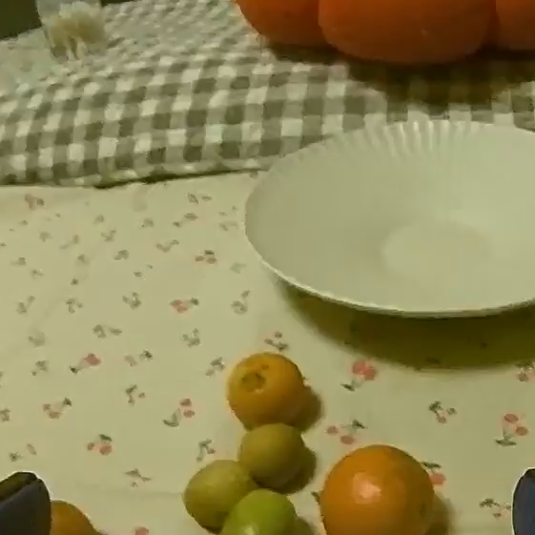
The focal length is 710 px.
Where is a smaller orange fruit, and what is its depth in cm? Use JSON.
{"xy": [266, 389], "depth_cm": 30.0}
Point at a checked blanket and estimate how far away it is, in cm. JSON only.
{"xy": [188, 96], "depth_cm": 55.2}
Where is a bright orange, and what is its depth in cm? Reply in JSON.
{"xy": [376, 504], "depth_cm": 23.1}
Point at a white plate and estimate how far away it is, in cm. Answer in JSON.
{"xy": [441, 220], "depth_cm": 42.1}
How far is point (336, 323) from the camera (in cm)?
35.8
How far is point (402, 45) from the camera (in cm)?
48.0
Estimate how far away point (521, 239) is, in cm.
38.4
